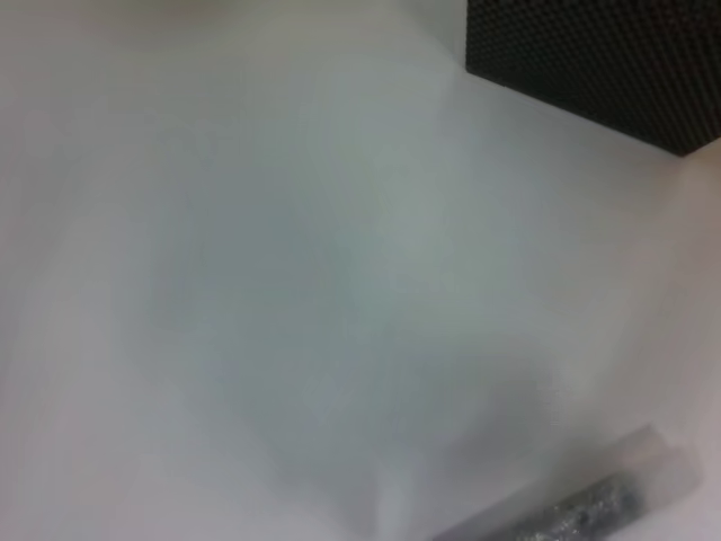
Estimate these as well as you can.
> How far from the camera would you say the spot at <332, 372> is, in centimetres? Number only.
21.6
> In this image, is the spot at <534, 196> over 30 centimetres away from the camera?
No
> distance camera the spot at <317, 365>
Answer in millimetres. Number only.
216
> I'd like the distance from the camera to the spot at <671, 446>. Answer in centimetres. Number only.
20.2
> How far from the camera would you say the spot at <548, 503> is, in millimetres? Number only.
206
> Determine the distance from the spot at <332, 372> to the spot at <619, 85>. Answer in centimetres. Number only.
11.7
